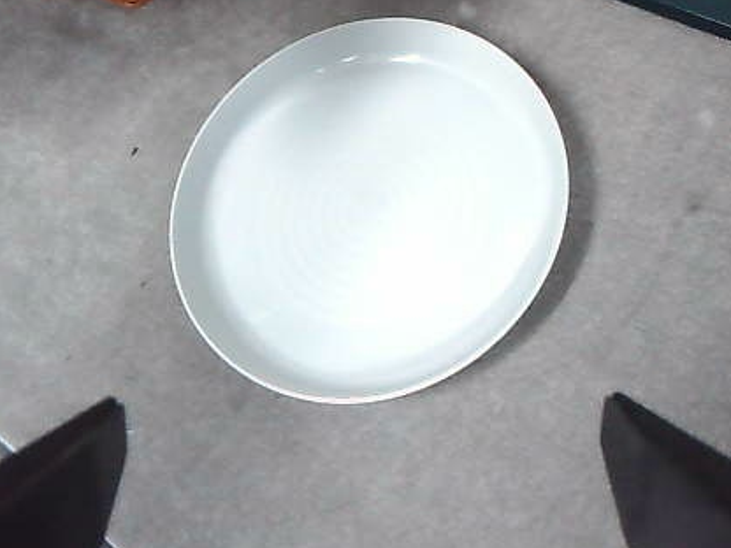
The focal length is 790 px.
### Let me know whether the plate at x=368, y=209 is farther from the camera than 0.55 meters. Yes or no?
No

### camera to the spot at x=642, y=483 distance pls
0.11 meters

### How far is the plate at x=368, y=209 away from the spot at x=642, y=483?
0.27 meters

